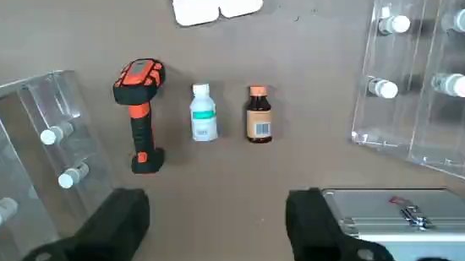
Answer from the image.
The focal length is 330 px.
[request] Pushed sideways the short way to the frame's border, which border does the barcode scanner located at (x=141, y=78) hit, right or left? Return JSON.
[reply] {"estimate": "left"}
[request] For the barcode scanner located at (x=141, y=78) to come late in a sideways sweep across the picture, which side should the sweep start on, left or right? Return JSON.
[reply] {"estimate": "right"}
